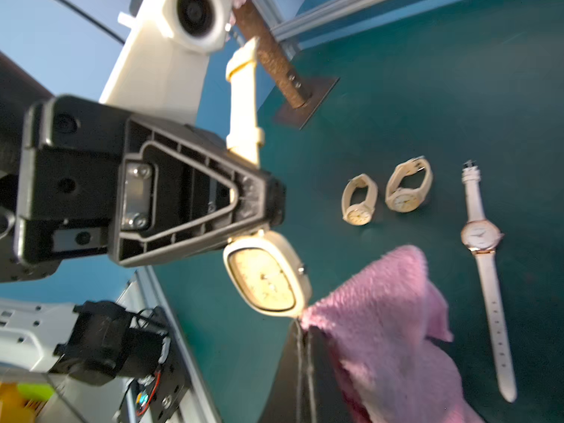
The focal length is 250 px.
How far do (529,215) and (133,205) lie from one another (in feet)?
1.053

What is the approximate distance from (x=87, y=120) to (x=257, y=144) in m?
0.072

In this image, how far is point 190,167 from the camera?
0.123 metres

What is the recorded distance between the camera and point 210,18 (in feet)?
0.418

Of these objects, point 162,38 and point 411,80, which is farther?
point 411,80

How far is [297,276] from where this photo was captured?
0.090m

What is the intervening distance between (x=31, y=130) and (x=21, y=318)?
340 mm

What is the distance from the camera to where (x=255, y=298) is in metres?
0.105

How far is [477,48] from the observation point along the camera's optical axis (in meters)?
0.359

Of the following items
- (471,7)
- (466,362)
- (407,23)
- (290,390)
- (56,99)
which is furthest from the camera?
(407,23)

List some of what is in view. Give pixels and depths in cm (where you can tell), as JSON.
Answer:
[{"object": "cloth", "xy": [379, 315]}, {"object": "oval dial", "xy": [265, 280], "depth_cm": 9.8}]

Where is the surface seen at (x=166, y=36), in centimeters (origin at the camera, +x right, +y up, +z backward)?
(-5.5, 7.8, -12.0)

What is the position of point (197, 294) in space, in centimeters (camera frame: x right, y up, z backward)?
(-15.4, -14.2, -49.2)

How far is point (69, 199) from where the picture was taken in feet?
0.363

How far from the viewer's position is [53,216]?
0.356ft

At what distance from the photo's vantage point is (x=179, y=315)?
496 mm

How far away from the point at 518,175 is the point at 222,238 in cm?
31.1

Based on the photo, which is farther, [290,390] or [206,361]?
[206,361]
